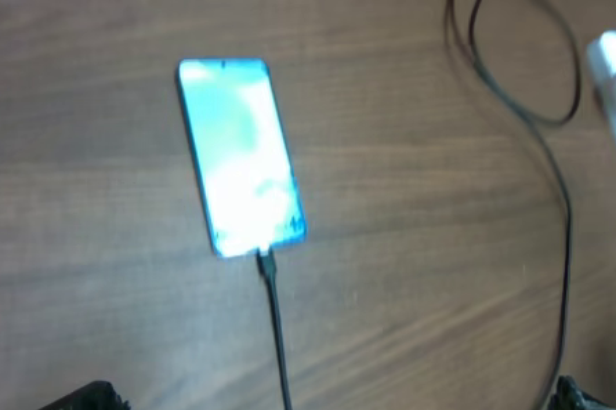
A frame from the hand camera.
1. How long is the phone please (metres)? Reply in plain English.
The estimate for the length of the phone is 0.163 m.
2. Quick one: is the phone under 0.04 m wide? Return a boolean.
false
